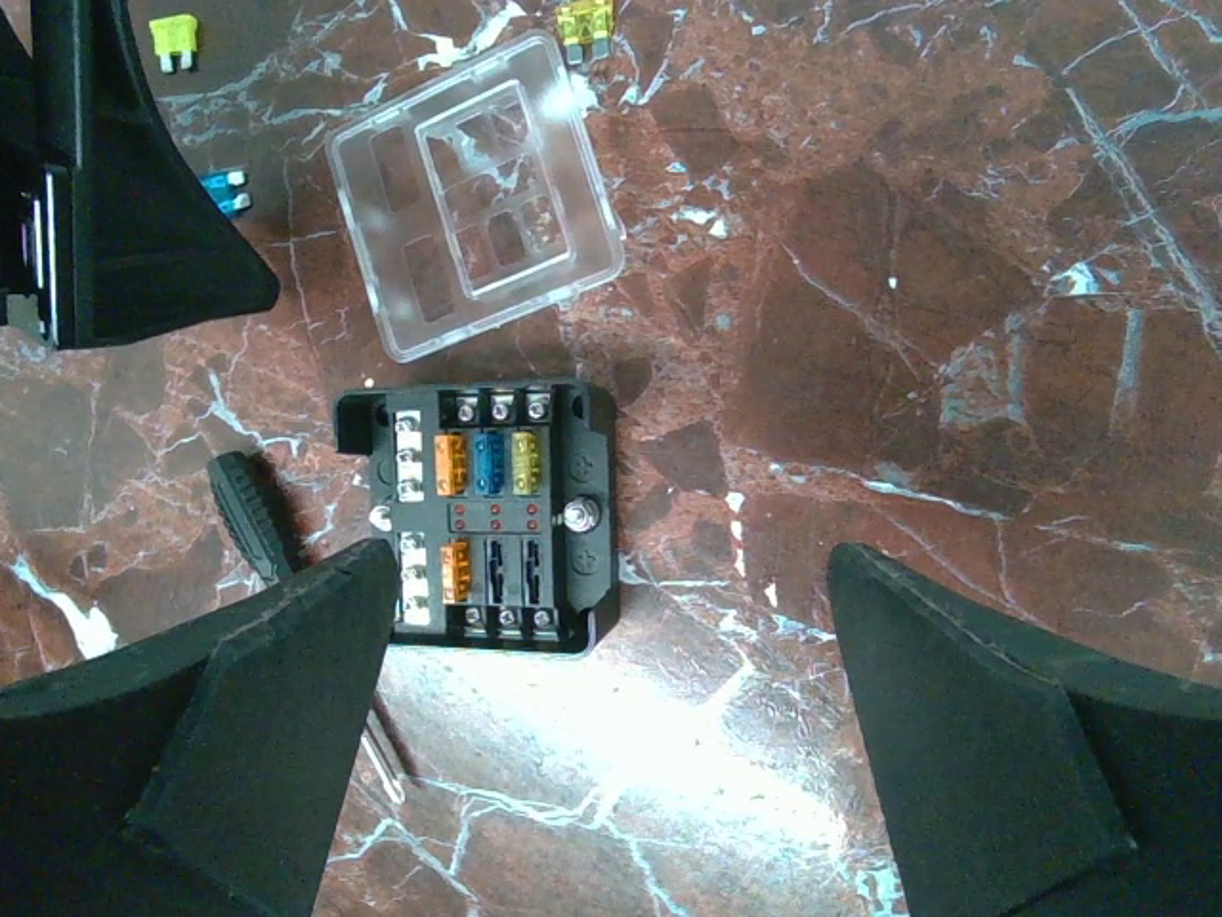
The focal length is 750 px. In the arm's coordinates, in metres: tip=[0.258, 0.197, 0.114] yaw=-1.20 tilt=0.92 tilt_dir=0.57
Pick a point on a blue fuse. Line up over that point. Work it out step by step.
Blue fuse: pixel (489, 444)
Going straight down, the gripper lands at: (677, 524)
Offset right in the picture ≈ -0.054 m
Offset up in the picture ≈ 0.025 m
Picture right, in the arm's axes = (cos(yaw), sin(yaw)) = (cos(-1.20), sin(-1.20)) = (0.362, -0.932)
Picture up, in the arm's axes = (-sin(yaw), cos(yaw)) = (0.932, 0.362)
Move = offset right × picture right + offset up × picture up = -0.054 × (0.362, -0.932) + 0.025 × (0.932, 0.362) = (0.004, 0.059) m
Target = tip + move = (0.258, 0.197) + (0.004, 0.059) = (0.262, 0.256) m
Length of the move = √(0.004² + 0.059²) = 0.059 m
Lined up to begin with (within 0.02 m)? 0.059 ≥ 0.02, so no
